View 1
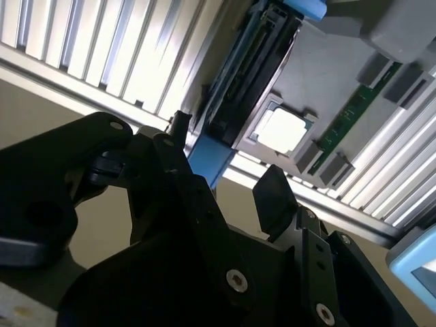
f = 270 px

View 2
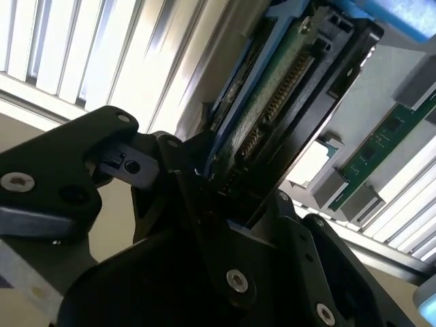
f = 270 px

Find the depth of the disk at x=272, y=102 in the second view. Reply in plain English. The estimated depth of the disk at x=272, y=102 in the second view from the camera is 9 cm.
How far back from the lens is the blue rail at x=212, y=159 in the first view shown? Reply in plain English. Looking through the camera, the blue rail at x=212, y=159 in the first view shown is about 15 cm away.
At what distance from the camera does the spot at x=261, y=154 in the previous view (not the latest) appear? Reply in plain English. Along the camera's viewing axis, the spot at x=261, y=154 in the previous view (not the latest) is 31 cm out.
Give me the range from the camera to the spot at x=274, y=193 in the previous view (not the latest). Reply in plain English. Relative to the camera, the spot at x=274, y=193 in the previous view (not the latest) sits at a depth of 14 cm.
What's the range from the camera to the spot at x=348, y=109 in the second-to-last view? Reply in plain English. The distance between the lens and the spot at x=348, y=109 in the second-to-last view is 28 cm.
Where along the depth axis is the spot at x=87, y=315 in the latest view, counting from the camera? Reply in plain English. As far as I can tell, the spot at x=87, y=315 in the latest view is 5 cm from the camera.
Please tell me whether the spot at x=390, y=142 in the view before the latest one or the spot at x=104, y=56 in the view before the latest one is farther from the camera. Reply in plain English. When the spot at x=390, y=142 in the view before the latest one and the spot at x=104, y=56 in the view before the latest one are compared by camera distance, the farther is the spot at x=390, y=142 in the view before the latest one.
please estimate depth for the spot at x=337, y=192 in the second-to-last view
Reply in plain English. The distance between the lens and the spot at x=337, y=192 in the second-to-last view is 35 cm.
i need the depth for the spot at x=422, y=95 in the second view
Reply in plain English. The camera depth at the spot at x=422, y=95 in the second view is 20 cm.
